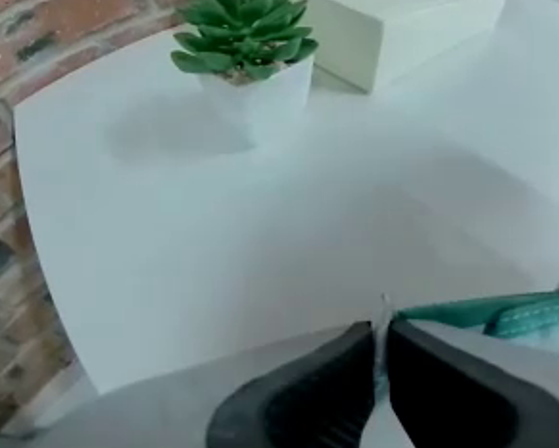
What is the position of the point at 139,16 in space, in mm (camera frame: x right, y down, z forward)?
(-165, -210, 271)

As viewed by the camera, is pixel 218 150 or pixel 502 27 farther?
pixel 502 27

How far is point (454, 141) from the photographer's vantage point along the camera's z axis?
16.1cm

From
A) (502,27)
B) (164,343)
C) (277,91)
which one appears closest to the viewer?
(164,343)

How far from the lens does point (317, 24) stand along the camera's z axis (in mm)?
189

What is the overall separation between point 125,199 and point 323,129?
123mm

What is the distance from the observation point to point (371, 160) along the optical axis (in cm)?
16.0

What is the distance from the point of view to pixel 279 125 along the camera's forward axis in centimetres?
16.8

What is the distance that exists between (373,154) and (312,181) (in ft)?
0.138

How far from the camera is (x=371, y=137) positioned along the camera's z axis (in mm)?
170

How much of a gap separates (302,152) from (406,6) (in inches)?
5.32

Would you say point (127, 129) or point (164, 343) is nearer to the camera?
point (164, 343)

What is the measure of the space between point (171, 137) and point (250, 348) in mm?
138

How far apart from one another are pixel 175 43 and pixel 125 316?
0.869ft

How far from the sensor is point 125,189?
169 millimetres

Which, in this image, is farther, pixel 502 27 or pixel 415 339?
pixel 502 27

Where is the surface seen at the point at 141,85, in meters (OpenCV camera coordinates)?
(-0.121, -0.109, 0.230)

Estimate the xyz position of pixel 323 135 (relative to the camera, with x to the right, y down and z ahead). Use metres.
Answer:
(0.026, -0.055, 0.175)

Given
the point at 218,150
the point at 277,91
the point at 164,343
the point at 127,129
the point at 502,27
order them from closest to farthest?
the point at 164,343 < the point at 277,91 < the point at 218,150 < the point at 127,129 < the point at 502,27

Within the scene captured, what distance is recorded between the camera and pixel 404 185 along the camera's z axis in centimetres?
14.7

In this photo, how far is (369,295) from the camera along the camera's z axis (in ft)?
0.394

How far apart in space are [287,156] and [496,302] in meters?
0.131

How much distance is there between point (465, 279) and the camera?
0.377ft
